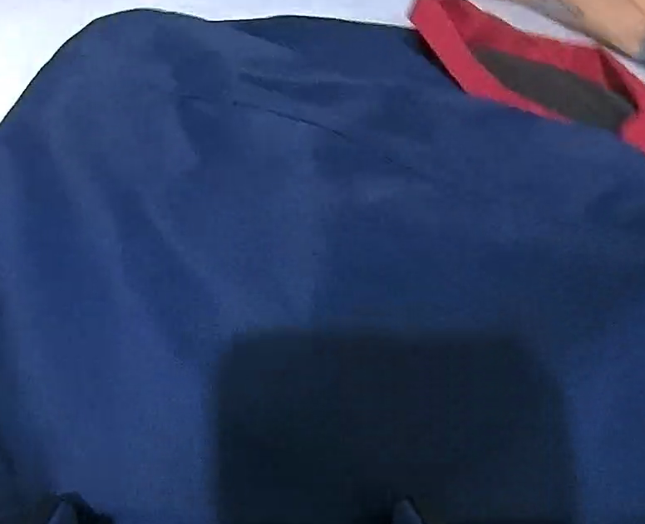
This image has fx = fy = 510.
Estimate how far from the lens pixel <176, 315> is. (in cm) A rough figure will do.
12 centimetres
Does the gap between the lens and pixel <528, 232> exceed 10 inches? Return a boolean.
False
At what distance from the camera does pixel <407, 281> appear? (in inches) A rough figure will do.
6 inches
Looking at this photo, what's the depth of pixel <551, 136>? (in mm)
211 millimetres
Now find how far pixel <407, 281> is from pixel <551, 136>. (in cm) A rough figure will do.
12 centimetres
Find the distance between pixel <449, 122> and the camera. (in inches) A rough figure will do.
8 inches
